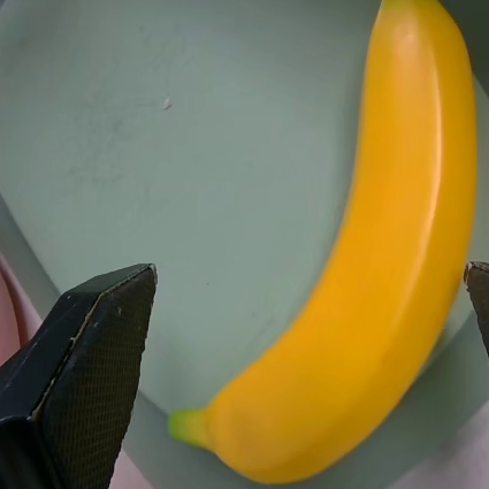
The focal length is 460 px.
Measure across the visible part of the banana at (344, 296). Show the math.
Physical size ≈ 12.7 cm
Edges: (252, 479), (467, 55)
Size in pixels = √((467 - 252)² + (479 - 55)²) = 475 px
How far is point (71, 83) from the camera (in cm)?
21.5
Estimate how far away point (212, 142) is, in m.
0.173
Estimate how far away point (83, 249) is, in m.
0.193
